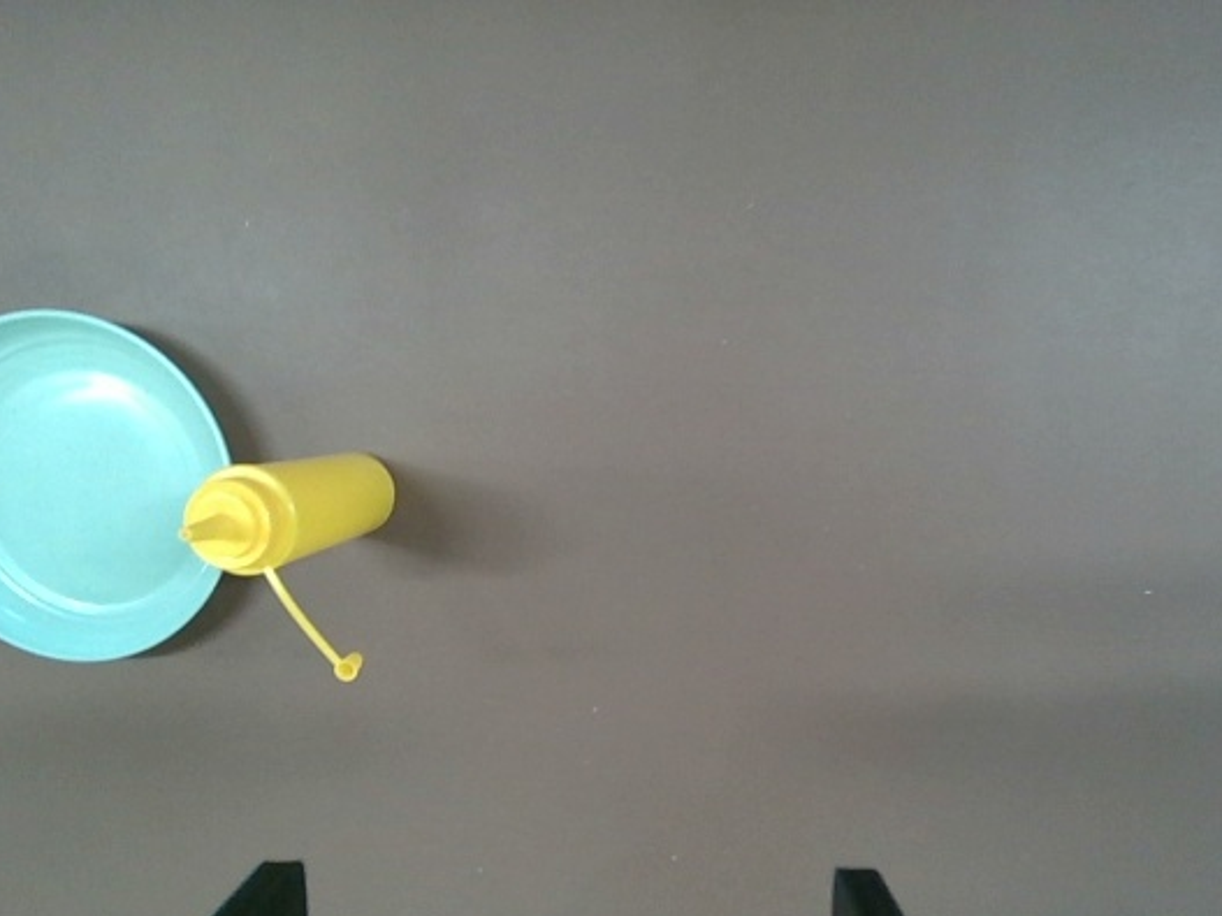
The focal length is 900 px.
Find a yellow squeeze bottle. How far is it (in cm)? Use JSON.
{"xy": [256, 515], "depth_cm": 37.3}
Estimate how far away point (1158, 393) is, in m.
0.487
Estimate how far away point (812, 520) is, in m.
0.509
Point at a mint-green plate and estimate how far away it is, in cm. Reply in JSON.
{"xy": [56, 441], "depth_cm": 51.9}
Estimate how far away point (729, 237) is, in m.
0.483
